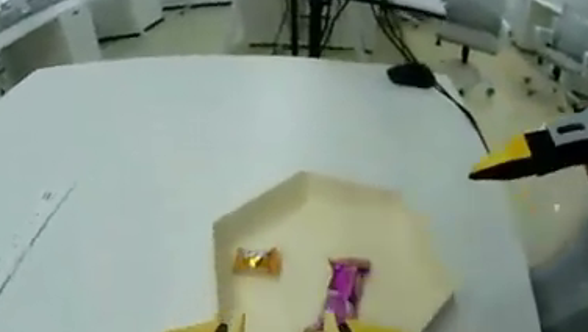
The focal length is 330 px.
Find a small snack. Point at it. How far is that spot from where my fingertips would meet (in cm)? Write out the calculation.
Where the fingertips would meet: pixel (273, 309), depth ≈ 12.4 cm
Small snack: pixel (249, 262), depth ≈ 29.3 cm
Ahead = object depth - fingertip depth = 29.3 - 12.4 = 16.9 cm
Right of the fingertips ≈ -2.5 cm
Down from the fingertips ≈ 2.2 cm
Total distance = √(ahead² + right² + down²) = √(16.9² + (-2.5)² + 2.2²) = 17.2 cm
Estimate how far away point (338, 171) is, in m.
0.398
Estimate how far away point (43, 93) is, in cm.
66.5
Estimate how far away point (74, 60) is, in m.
2.291
